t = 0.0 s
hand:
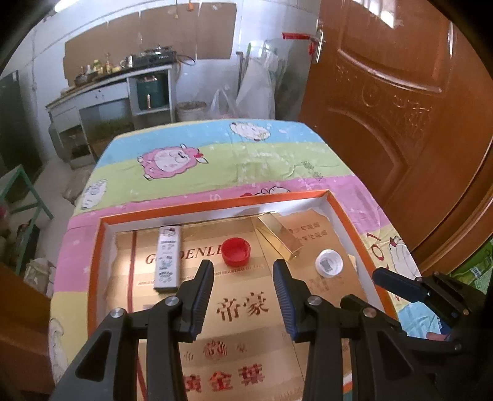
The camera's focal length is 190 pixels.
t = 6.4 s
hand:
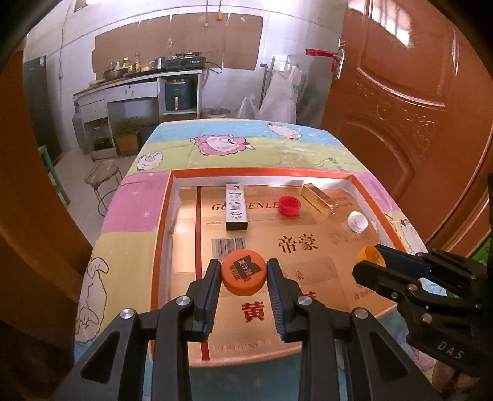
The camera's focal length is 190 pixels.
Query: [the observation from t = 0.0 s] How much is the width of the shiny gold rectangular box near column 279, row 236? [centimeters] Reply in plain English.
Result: My estimate is 2.4cm.
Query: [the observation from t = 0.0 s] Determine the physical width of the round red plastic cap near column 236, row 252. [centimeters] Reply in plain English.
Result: The round red plastic cap near column 236, row 252: about 3.1cm.
